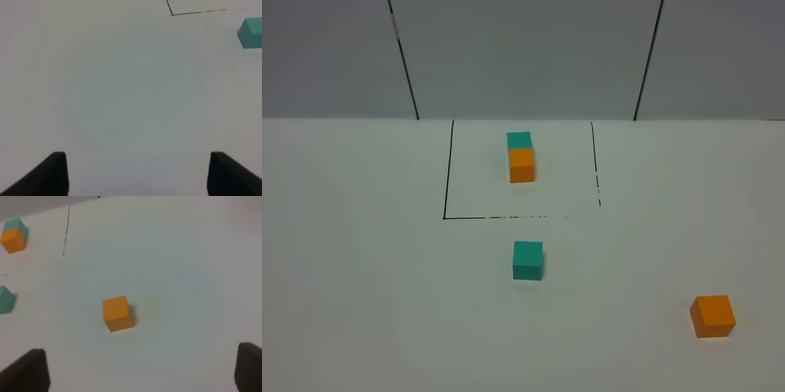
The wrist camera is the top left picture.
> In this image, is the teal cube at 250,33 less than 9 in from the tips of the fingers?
No
